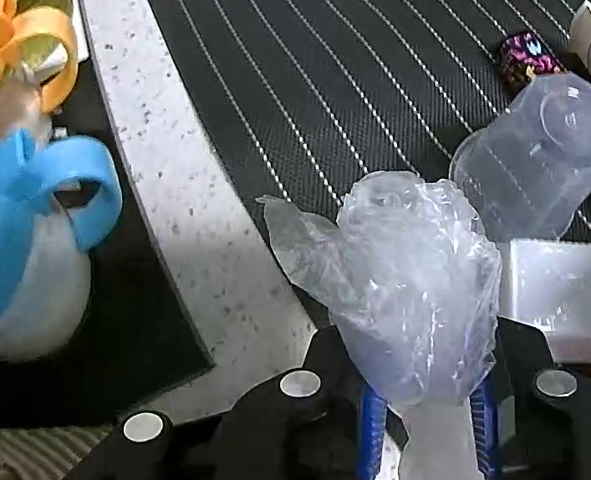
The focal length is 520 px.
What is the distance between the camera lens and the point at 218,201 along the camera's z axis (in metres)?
0.250

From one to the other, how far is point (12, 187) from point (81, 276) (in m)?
0.067

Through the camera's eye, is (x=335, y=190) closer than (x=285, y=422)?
No

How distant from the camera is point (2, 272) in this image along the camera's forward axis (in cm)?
16.4

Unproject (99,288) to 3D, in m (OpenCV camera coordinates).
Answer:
(-0.096, 0.026, 0.238)

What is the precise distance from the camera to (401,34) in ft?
0.908

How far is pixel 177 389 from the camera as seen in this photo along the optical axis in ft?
0.725

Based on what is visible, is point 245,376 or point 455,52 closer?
point 245,376

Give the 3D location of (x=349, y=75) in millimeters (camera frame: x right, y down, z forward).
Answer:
(28, -89, 270)

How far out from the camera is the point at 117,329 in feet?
0.757

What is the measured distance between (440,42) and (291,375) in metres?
0.244

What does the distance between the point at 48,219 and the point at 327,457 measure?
0.551ft

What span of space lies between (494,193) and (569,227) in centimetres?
5.9

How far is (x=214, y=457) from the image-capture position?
69 mm

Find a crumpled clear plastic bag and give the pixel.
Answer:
(415, 262)

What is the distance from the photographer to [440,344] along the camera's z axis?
8.3 centimetres

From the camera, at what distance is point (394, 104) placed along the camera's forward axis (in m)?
0.261

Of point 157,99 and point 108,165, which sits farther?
point 157,99
